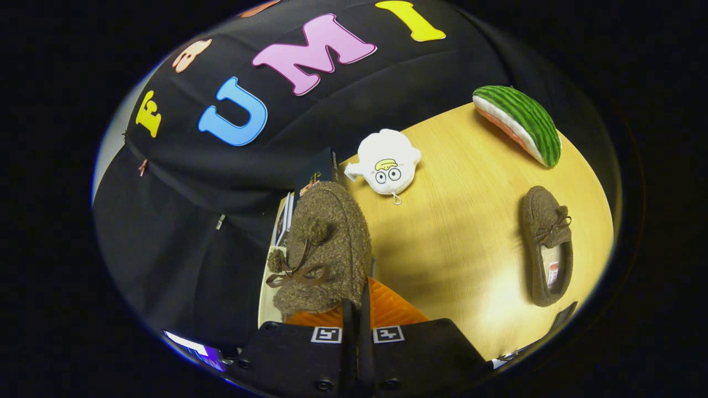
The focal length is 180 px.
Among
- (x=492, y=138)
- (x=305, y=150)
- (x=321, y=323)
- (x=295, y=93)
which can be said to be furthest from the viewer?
(x=305, y=150)

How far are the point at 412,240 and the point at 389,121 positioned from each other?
1.774ft

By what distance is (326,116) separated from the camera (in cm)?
61.4

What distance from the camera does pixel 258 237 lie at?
1082 mm

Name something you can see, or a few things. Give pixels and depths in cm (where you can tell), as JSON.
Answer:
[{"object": "brown fuzzy shoe", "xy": [326, 243], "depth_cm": 13.7}, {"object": "white plush toy", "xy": [387, 162], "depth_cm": 40.6}, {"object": "wooden table", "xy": [459, 243], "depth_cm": 31.5}, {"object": "dark storage box", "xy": [317, 167], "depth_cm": 55.6}, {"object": "watermelon-slice plush", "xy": [520, 124]}, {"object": "black cloth wall", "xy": [182, 231]}]

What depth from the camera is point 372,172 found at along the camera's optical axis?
43.2 centimetres

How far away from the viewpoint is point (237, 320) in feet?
2.218

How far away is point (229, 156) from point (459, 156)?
93.7cm

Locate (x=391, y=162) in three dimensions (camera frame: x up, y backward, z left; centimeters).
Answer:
(11.6, -40.3, -7.6)

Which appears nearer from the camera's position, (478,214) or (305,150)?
(478,214)

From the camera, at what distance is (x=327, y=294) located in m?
0.106

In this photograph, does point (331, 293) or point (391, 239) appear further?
point (391, 239)

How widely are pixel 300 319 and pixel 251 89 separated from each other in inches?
30.63

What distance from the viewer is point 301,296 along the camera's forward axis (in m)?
0.105

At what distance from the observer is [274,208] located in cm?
104.2

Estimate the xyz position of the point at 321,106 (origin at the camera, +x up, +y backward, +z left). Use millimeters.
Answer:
(426, -575, 140)

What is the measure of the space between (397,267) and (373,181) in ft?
0.786

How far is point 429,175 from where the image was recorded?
435mm
